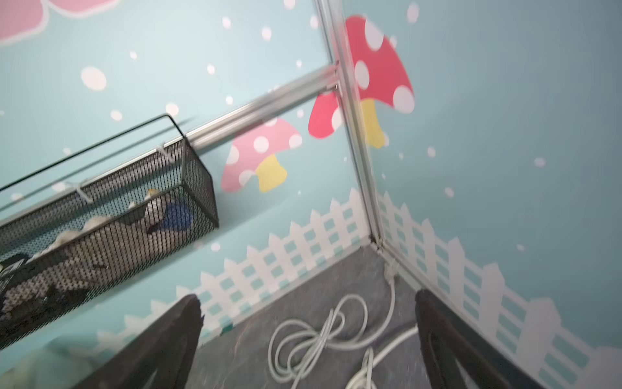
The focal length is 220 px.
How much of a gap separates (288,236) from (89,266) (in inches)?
15.02

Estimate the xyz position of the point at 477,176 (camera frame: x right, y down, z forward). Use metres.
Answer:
(0.215, -0.014, 0.272)

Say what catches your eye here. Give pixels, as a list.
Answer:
- coiled white cords (312, 340)

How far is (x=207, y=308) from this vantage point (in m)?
0.570

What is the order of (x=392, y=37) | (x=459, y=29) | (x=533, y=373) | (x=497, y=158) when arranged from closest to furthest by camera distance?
1. (x=459, y=29)
2. (x=497, y=158)
3. (x=392, y=37)
4. (x=533, y=373)

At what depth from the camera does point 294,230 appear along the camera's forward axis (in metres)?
0.579

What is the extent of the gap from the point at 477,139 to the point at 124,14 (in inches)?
20.46

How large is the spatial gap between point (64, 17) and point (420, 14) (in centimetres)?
48.5

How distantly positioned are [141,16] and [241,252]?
1.515 ft

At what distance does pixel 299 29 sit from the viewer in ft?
1.357

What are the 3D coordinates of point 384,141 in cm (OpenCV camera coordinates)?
(15.5, -8.7, 43.0)

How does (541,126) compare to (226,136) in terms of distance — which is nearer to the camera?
(541,126)

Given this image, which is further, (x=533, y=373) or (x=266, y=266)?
(x=266, y=266)

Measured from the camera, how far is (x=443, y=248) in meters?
0.403

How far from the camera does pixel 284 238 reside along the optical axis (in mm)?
579

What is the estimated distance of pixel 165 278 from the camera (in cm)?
50.1

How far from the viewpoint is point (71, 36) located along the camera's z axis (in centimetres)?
32.1

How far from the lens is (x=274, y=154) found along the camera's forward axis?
48.5 centimetres
